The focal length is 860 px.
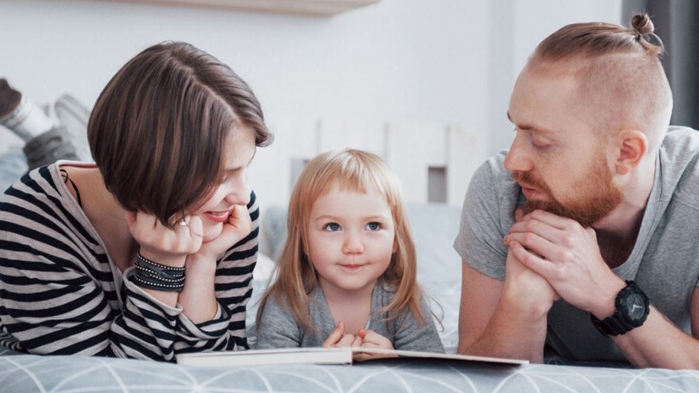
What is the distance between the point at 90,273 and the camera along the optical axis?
3.90 ft

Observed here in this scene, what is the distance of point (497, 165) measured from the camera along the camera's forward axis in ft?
4.65

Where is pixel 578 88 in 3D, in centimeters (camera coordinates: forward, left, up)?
(122, -33, 15)

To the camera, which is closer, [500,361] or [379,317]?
[500,361]

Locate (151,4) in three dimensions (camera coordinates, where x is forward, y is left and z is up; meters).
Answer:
(2.59, 0.59, 0.58)

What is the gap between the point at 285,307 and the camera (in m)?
1.37

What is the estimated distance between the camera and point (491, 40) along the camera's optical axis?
9.81ft

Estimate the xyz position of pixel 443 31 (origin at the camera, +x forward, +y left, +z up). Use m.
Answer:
(2.94, -0.32, 0.57)

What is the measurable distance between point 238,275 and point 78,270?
236 mm

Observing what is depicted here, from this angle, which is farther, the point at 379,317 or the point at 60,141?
the point at 60,141

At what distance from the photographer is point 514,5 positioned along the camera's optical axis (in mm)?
2885

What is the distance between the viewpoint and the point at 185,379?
852 millimetres

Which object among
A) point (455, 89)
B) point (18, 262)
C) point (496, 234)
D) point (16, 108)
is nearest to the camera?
point (18, 262)

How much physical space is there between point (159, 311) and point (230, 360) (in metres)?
0.25

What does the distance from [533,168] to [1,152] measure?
1.75 m

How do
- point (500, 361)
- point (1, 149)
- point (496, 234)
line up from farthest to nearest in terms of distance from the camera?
point (1, 149) → point (496, 234) → point (500, 361)

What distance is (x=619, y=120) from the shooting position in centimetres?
123

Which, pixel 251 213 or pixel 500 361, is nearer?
pixel 500 361

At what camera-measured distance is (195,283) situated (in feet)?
3.90

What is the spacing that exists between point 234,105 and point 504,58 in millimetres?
2005

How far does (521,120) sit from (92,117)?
1.95ft

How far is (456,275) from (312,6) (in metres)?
0.99

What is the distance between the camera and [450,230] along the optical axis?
92.9 inches
